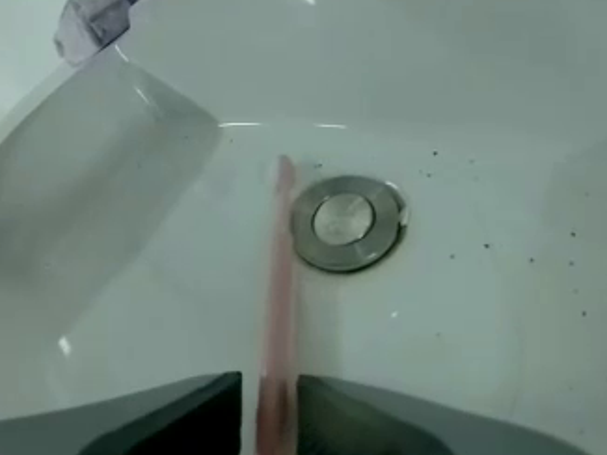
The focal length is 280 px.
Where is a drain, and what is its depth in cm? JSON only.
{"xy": [343, 224], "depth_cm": 14.7}
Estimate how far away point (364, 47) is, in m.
0.133
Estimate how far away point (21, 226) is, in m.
0.238
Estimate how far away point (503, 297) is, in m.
0.096
